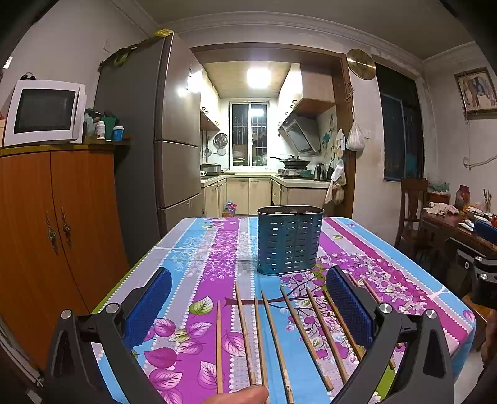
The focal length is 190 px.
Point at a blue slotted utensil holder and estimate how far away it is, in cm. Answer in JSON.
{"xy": [289, 232], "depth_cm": 38.8}
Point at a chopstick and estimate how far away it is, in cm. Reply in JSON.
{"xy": [304, 336], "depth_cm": 23.4}
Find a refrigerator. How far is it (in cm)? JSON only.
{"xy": [142, 86], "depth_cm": 77.6}
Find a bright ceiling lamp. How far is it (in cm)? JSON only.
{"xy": [257, 76], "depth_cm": 235.3}
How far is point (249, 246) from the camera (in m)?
0.560
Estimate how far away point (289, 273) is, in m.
0.415
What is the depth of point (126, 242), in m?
0.967
